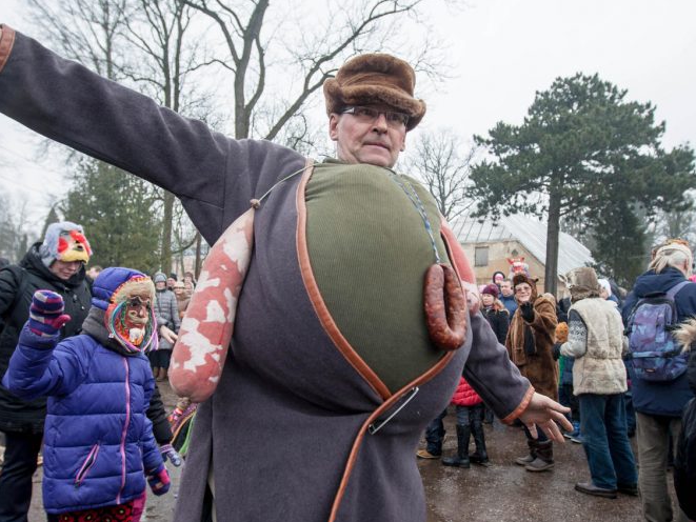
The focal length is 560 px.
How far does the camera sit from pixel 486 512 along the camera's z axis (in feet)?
14.9

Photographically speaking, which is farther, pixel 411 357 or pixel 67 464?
pixel 67 464

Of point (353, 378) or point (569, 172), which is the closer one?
point (353, 378)

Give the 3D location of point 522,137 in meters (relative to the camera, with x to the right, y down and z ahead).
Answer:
(6.95, -4.91, 22.45)

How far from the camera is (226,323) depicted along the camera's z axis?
50.5 inches

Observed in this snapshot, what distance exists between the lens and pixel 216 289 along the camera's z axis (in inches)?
50.7

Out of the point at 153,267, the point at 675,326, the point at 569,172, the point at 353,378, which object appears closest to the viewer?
the point at 353,378

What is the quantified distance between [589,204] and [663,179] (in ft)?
9.27

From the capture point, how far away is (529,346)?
20.2 feet

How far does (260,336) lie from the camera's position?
1.25m

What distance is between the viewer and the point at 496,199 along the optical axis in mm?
22785

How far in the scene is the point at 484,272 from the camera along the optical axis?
136 ft

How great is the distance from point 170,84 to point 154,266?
6085 mm

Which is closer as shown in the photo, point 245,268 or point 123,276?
point 245,268

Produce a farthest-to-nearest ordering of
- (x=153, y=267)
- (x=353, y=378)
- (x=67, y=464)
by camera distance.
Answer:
(x=153, y=267) > (x=67, y=464) > (x=353, y=378)

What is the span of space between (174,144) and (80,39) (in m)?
16.7

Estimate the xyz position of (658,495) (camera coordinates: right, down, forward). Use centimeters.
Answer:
(219, 165, 392)

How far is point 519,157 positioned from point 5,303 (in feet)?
69.8

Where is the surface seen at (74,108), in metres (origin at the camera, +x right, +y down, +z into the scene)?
(-0.59, -0.33, 1.20)

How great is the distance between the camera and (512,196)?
2269 cm

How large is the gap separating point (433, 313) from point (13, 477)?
3217 mm

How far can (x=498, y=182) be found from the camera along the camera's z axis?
22334 mm

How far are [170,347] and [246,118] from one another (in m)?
7.85
